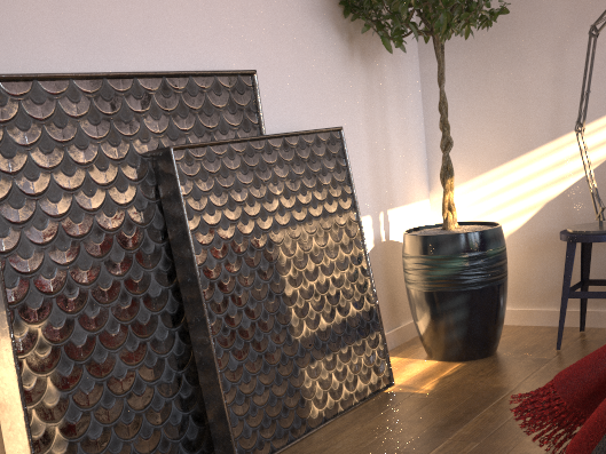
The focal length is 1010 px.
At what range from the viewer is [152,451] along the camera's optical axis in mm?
2973

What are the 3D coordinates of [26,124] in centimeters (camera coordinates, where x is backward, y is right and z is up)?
(-268, -72, 27)

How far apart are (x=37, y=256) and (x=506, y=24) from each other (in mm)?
2700

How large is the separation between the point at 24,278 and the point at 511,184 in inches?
105

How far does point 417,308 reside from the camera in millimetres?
4198

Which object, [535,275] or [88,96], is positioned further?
[535,275]

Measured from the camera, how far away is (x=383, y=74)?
14.9ft

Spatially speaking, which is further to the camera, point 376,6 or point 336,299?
point 376,6

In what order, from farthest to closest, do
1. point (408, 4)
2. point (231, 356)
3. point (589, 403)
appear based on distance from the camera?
point (408, 4) → point (231, 356) → point (589, 403)

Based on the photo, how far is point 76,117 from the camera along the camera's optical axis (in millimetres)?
2831

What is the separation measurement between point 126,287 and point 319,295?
870 mm

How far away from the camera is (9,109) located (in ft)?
8.65

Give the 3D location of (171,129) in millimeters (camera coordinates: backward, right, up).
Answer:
(-3165, -408, 302)

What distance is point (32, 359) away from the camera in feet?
8.62

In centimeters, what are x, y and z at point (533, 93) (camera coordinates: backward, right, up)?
(-457, 104, 61)

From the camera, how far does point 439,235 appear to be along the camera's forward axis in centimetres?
408

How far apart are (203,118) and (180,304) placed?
0.62 m

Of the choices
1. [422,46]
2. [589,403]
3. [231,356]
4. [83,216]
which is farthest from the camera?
[422,46]

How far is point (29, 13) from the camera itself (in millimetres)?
2814

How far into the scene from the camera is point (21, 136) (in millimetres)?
2661

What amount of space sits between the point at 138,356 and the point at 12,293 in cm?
49

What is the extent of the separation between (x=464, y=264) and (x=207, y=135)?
1.29m

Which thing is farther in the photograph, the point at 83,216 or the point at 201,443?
the point at 201,443
